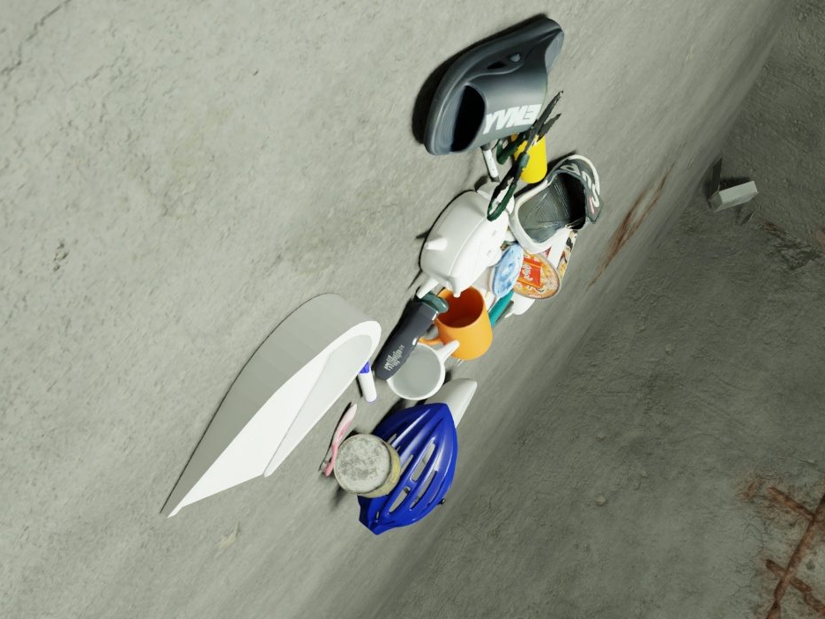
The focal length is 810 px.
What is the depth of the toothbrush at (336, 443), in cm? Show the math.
Edge pixels: (353, 402), (323, 474)
Actual size parallel to the image plane: about 11.0 cm
Apparent size = sqrt((353 - 323)^2 + (474 - 402)^2) = 78 px
Distance = focal length * actual size / apparent size = 810 * 11.0 / 78 = 114.2 cm
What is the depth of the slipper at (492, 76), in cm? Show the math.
Edge pixels: (427, 151), (559, 24)
Actual size parallel to the image plane: about 19.5 cm
Apparent size = sqrt((559 - 427)^2 + (151 - 24)^2) = 183 px
Distance = focal length * actual size / apparent size = 810 * 19.5 / 183 = 86.3 cm
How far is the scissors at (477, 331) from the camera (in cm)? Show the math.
Edge pixels: (470, 287), (470, 359)
Actual size parallel to the image plane: about 11.5 cm
Apparent size = 359 - 287 = 72 px
Distance = focal length * actual size / apparent size = 810 * 11.5 / 72 = 129.4 cm
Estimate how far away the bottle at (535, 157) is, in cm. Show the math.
Edge pixels: (538, 139), (538, 182)
Actual size parallel to the image plane: about 5.7 cm
Apparent size = 182 - 139 = 43 px
Distance = focal length * actual size / apparent size = 810 * 5.7 / 43 = 107.4 cm
